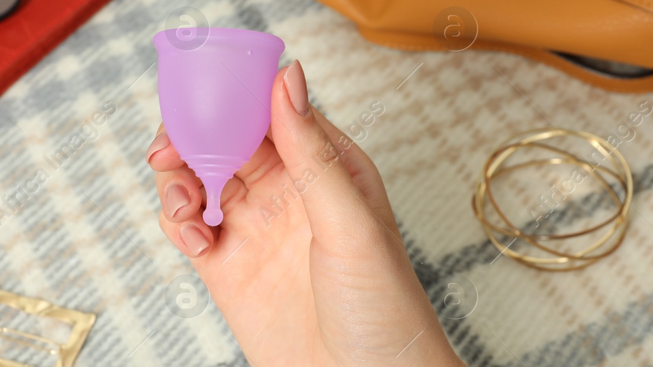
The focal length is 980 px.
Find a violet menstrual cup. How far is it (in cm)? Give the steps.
Location: (217, 100)
Edges: (212, 224), (217, 29)
Size in the image = sqrt((217 - 212)**2 + (224 - 29)**2) = 195 px
Real size ~ 6.6 cm
Distance = focal length * real size / size in the image = 980 * 6.6 / 195 = 33.2 cm
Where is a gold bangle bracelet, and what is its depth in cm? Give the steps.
Location: (540, 240)
Edges: (474, 207), (632, 195)
Size in the image = sqrt((632 - 474)**2 + (207 - 195)**2) = 158 px
Real size ~ 7.2 cm
Distance = focal length * real size / size in the image = 980 * 7.2 / 158 = 44.7 cm
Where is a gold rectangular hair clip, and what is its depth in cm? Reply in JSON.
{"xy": [19, 337], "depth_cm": 42.1}
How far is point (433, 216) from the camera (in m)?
0.448
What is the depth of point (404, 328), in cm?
35.6
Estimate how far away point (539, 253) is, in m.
0.440
